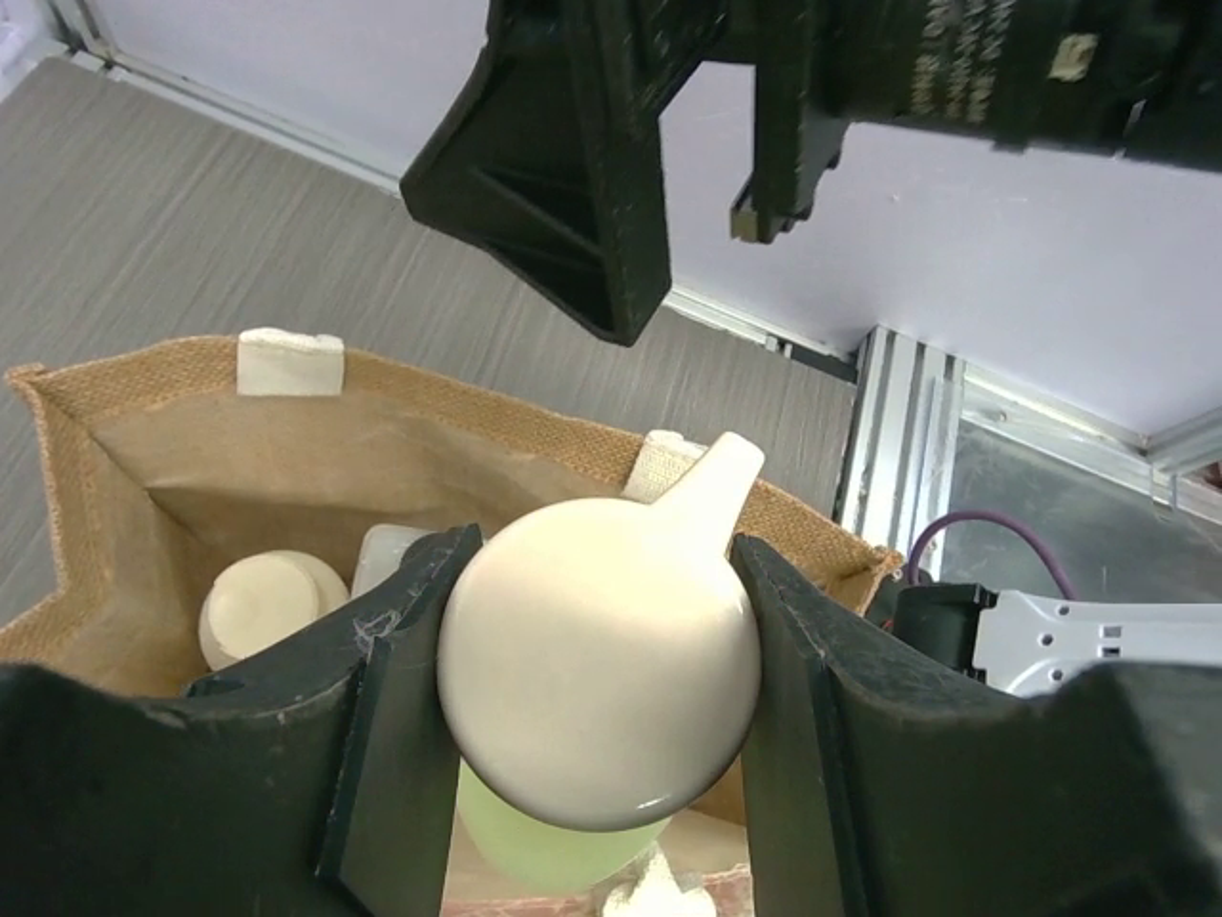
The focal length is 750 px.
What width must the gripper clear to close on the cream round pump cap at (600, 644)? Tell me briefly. The cream round pump cap at (600, 644): about 47 mm.
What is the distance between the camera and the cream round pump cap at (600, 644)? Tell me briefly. Close to 110 mm.
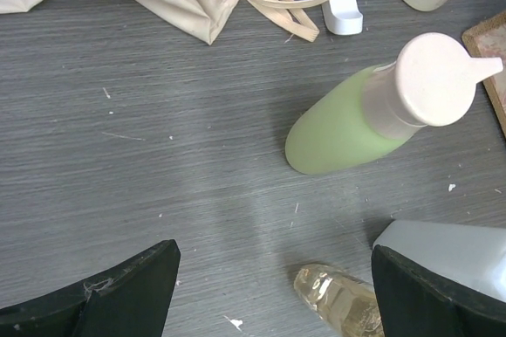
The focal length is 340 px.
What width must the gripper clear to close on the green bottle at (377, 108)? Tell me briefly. The green bottle at (377, 108): about 49 mm.
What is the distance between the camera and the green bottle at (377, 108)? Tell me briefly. Close to 195 mm.
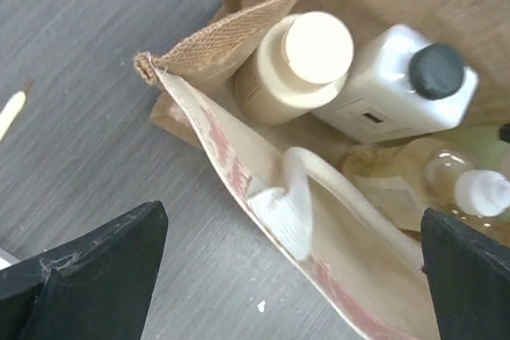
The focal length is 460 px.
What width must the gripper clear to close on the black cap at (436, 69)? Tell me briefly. The black cap at (436, 69): about 37 mm.
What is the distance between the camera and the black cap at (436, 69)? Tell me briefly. Close to 287 mm.
